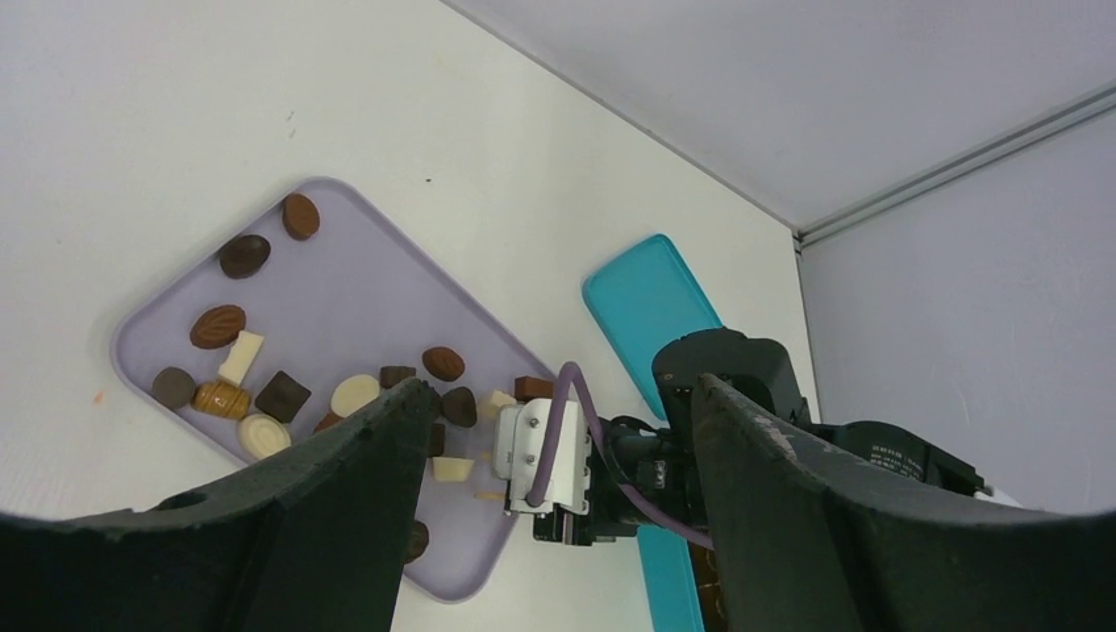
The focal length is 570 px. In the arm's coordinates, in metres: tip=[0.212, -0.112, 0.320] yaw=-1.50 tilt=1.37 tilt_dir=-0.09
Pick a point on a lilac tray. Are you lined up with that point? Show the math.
Lilac tray: pixel (350, 302)
Where the gripper would land, going straight down: (278, 504)
Error right in the picture ~ 0.024 m
Error up in the picture ~ 0.155 m
Picture right, in the arm's axes = (cos(yaw), sin(yaw)) = (cos(-1.50), sin(-1.50)) = (0.071, -0.997)
Picture up, in the arm's axes = (-sin(yaw), cos(yaw)) = (0.997, 0.071)
Move = error right * picture right + error up * picture up = 0.024 * (0.071, -0.997) + 0.155 * (0.997, 0.071) = (0.156, -0.013) m
New position = tip + move = (0.212, -0.112) + (0.156, -0.013) = (0.368, -0.125) m
Length of the move = sqrt(0.156**2 + (-0.013)**2) = 0.157 m
Lined up (within 0.02 m)? 0.157 >= 0.02, so no
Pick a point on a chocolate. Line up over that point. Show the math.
Chocolate: pixel (245, 253)
Where the gripper would land, going straight down: (278, 504)
Error right in the picture ~ -0.057 m
Error up in the picture ~ 0.162 m
Picture right, in the arm's axes = (cos(yaw), sin(yaw)) = (cos(-1.50), sin(-1.50)) = (0.071, -0.997)
Picture up, in the arm's axes = (-sin(yaw), cos(yaw)) = (0.997, 0.071)
Move = error right * picture right + error up * picture up = -0.057 * (0.071, -0.997) + 0.162 * (0.997, 0.071) = (0.157, 0.068) m
New position = tip + move = (0.212, -0.112) + (0.157, 0.068) = (0.369, -0.044) m
Length of the move = sqrt(0.157**2 + 0.068**2) = 0.171 m
Lined up before moving (within 0.02 m)? 0.171 >= 0.02, so no
